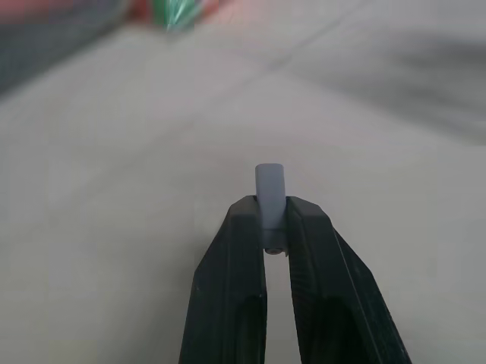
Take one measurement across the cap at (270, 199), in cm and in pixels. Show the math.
Physical size ≈ 2.8 cm
Endpoints: (268, 163), (275, 253)
Size in the image = √((275 − 268)² + (253 − 163)²) = 90 px
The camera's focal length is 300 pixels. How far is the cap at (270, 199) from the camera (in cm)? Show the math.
Depth = focal length × physical size ÷ size in the image = 300 × 2.8 ÷ 90 = 9.3 cm
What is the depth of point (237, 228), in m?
0.074
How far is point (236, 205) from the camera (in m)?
0.087
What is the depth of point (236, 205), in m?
0.088
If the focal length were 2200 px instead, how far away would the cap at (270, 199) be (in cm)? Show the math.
Depth = focal length × physical size ÷ size in the image = 2200 × 2.8 ÷ 90 = 68.4 cm
